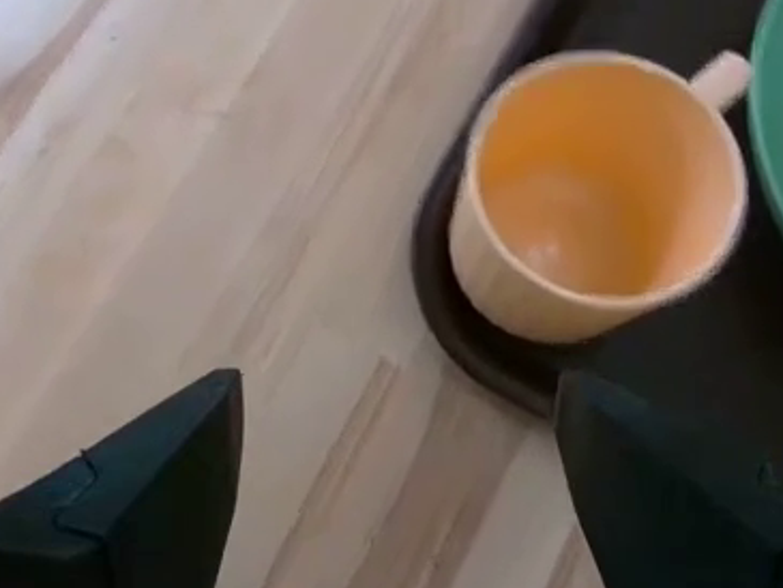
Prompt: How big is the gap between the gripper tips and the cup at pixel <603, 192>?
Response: 21.3 cm

